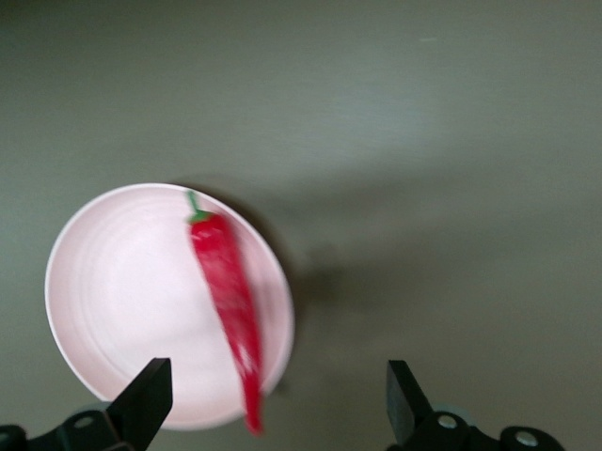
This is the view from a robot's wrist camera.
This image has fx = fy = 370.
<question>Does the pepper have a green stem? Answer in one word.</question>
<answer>Yes</answer>
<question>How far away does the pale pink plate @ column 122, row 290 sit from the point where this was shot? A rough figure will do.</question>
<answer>The pale pink plate @ column 122, row 290 appears at a camera distance of 29cm.</answer>
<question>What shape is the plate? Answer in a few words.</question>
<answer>Round</answer>
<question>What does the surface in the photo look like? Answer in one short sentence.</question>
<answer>It is a plain, smooth, grey-green surface.</answer>
